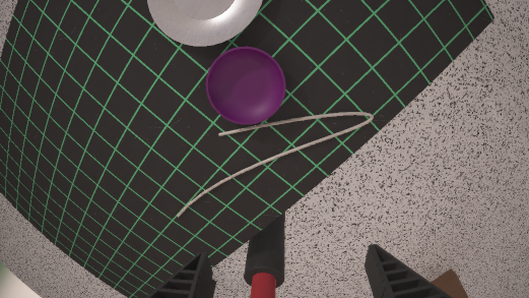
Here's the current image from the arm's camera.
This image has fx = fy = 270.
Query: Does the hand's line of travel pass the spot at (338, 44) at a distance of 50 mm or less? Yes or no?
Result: No
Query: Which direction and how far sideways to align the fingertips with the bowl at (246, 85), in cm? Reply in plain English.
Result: Taken left-right from the claw, the bowl at (246, 85) is located 4.9 cm to the left.
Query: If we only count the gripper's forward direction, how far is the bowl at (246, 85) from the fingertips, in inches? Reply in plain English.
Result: In the pointing direction, the distance still to close between the jaws and the bowl at (246, 85) is 11.6 in.
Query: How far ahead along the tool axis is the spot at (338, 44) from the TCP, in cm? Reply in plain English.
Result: The forward distance from the fingertips along the tool axis to the spot at (338, 44) is 29.5 cm.
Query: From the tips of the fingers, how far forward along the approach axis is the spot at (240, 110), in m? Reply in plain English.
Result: The along-axis distance from the fingertips to the spot at (240, 110) works out to 0.291 m.
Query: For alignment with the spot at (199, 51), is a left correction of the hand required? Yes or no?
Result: Yes
